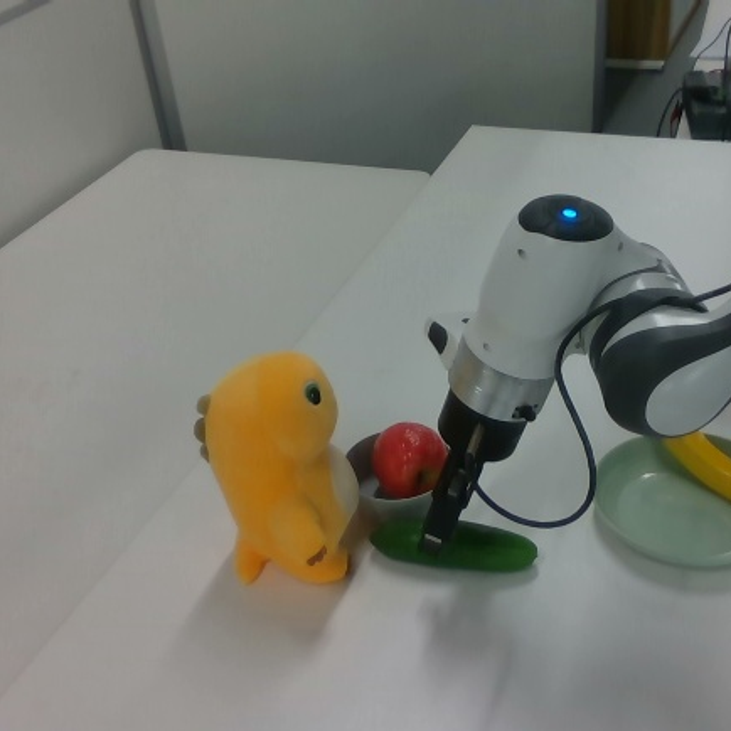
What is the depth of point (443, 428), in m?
0.894
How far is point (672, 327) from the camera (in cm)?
75.6
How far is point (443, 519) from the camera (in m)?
0.893
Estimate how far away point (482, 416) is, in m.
0.889
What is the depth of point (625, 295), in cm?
79.6
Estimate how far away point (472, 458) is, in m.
0.887
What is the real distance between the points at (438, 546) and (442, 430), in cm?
12.1
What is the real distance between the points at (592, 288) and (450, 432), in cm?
18.3
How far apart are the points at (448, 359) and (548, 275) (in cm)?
13.9
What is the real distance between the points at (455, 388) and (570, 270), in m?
0.153
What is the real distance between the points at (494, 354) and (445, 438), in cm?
10.8
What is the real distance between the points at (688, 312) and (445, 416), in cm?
22.9
